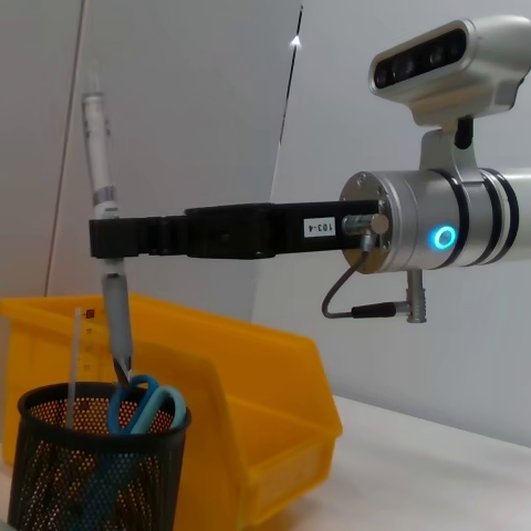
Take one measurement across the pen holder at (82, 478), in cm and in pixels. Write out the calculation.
Real size ≈ 7.5 cm
Edge pixels: (16, 452), (180, 467)
Apparent size = √((180 − 16)² + (467 − 452)²) = 165 px
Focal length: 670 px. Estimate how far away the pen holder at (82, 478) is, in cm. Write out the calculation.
Depth = focal length × real size / apparent size = 670 × 7.5 / 165 = 30.5 cm
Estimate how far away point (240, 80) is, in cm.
76.0
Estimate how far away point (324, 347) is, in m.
0.867
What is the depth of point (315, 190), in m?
0.865
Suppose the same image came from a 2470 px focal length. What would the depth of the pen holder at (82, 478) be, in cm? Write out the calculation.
Depth = focal length × real size / apparent size = 2470 × 7.5 / 165 = 112.3 cm
